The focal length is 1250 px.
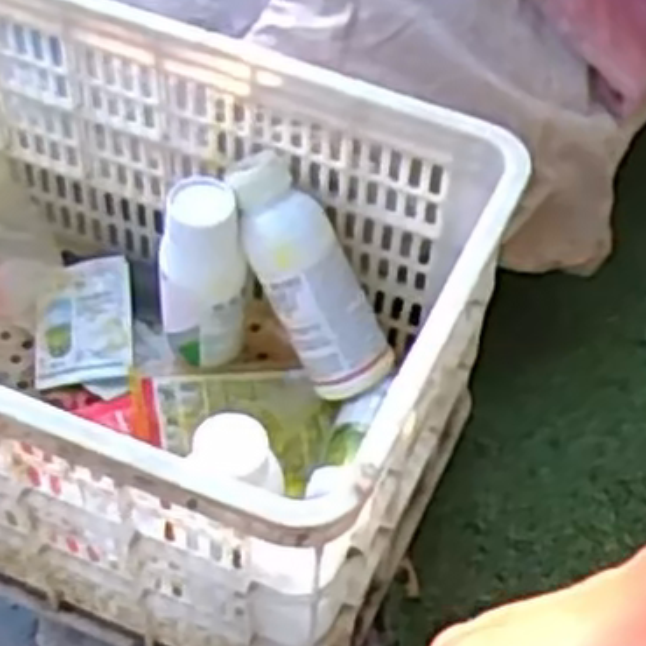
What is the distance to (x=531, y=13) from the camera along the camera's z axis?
1052 mm

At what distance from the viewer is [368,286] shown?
1.037 m

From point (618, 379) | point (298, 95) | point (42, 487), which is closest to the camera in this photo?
point (42, 487)

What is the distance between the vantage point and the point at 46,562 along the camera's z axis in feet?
2.916

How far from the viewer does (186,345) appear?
1.032m

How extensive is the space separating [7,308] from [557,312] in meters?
0.507

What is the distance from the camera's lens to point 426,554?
100.5cm

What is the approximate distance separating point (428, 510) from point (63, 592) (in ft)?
0.998

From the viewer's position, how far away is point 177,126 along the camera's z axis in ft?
3.315

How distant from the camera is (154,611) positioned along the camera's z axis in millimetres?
868

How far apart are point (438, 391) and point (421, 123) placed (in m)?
0.197

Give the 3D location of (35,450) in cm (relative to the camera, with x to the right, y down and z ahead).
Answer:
(-17.7, 7.9, 76.9)

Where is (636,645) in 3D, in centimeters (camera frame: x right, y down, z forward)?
(8.1, 8.3, 31.6)

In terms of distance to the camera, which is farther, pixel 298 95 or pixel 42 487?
pixel 298 95

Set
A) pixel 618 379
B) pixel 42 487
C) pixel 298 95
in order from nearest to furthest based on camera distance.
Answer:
pixel 42 487, pixel 298 95, pixel 618 379

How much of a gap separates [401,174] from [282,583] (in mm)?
339

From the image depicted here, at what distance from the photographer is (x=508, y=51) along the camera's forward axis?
1.033m

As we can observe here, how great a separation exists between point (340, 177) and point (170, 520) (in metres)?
0.331

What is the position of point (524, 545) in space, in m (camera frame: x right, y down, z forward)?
(0.166, 0.183, 1.016)

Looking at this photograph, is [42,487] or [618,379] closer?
[42,487]

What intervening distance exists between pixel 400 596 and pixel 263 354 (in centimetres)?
27.8

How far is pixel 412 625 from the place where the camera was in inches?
36.58
